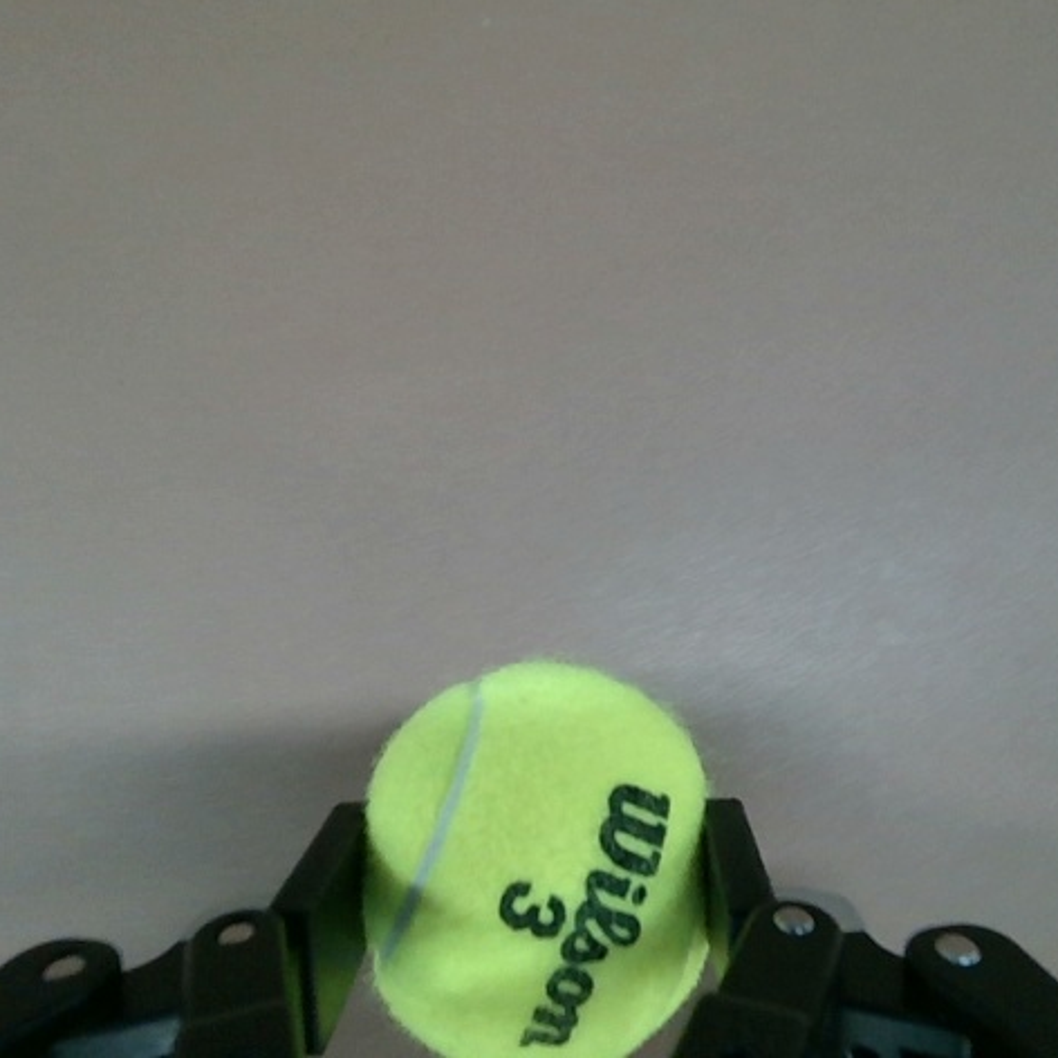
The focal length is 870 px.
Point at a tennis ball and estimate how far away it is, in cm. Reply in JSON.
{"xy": [536, 799], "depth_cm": 13.4}
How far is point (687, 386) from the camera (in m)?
0.21
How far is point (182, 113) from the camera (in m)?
0.23
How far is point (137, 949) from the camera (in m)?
0.19
